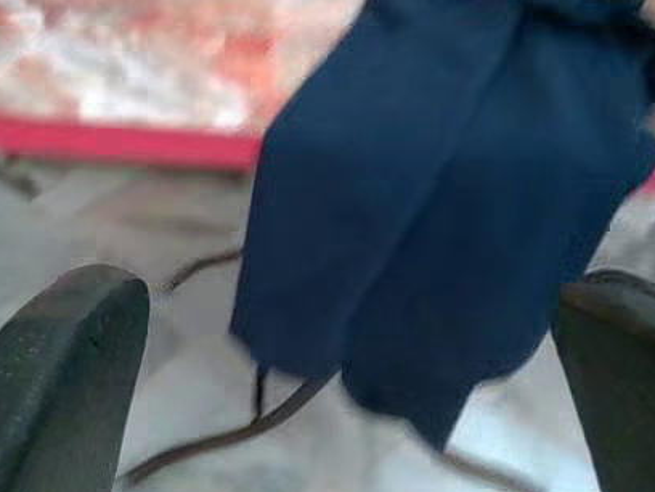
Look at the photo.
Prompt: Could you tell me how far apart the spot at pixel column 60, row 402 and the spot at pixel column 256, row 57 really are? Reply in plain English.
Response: From the spot at pixel column 60, row 402 to the spot at pixel column 256, row 57 it is 31.4 centimeters.

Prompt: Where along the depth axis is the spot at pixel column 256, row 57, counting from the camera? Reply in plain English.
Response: The distance between the lens and the spot at pixel column 256, row 57 is 35.6 centimeters.

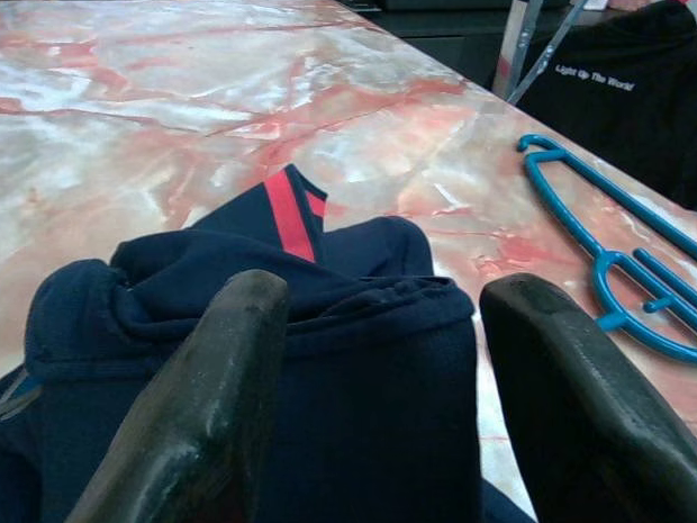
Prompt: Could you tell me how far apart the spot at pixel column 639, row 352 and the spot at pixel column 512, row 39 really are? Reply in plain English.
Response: From the spot at pixel column 639, row 352 to the spot at pixel column 512, row 39 it is 40.4 centimeters.

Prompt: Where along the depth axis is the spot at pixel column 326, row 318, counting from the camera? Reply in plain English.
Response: The distance between the lens and the spot at pixel column 326, row 318 is 10.7 centimeters.

